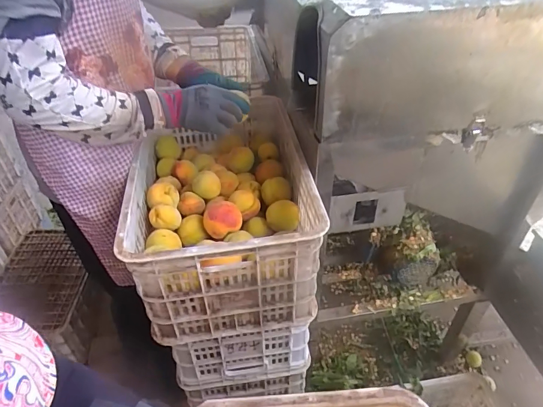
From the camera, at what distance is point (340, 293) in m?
1.772

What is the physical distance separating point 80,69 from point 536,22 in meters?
0.823

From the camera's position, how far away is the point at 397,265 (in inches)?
45.23

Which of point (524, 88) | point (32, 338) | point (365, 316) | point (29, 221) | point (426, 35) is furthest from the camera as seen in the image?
point (29, 221)

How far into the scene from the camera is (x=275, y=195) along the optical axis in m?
0.865

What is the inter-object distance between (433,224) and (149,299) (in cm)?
99.0

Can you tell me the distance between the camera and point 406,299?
3.852 ft

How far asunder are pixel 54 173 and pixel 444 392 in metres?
1.335

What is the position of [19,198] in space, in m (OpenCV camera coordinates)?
(-1.141, -0.020, 1.774)

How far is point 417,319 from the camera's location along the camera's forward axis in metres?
1.553

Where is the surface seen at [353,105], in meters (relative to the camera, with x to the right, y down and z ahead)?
(0.162, -0.193, 0.777)

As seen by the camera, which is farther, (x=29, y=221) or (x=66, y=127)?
(x=29, y=221)

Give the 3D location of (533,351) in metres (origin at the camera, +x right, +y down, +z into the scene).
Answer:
(0.850, 0.480, 1.271)

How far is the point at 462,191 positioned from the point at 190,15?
0.983 metres

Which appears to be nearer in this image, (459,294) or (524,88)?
(524,88)

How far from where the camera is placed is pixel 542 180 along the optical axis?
945 millimetres

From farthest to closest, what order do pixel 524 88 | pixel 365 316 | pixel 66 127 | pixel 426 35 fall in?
pixel 365 316
pixel 524 88
pixel 426 35
pixel 66 127

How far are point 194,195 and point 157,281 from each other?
0.773 ft

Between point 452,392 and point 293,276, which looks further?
point 452,392

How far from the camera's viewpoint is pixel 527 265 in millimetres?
1238

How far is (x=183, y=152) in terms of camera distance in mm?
1065

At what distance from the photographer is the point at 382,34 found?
667 millimetres

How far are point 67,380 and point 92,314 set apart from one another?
1.267m
